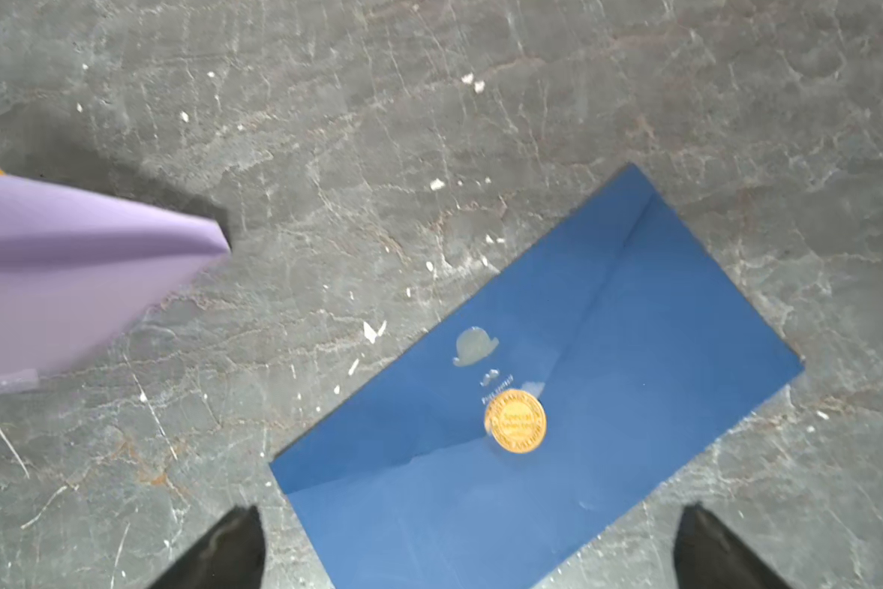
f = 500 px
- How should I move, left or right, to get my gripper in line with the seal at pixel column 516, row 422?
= right
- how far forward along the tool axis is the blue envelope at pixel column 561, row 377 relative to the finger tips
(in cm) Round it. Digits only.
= 12
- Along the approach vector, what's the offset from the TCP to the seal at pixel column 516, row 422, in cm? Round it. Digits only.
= 11
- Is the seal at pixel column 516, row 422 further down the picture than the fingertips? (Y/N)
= N
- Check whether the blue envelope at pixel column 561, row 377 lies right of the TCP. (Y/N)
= Y
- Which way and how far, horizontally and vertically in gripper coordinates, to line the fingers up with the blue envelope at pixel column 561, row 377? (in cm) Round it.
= right by 4; down by 7
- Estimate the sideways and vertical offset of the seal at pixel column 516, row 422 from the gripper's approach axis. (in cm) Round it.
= right by 2; down by 8
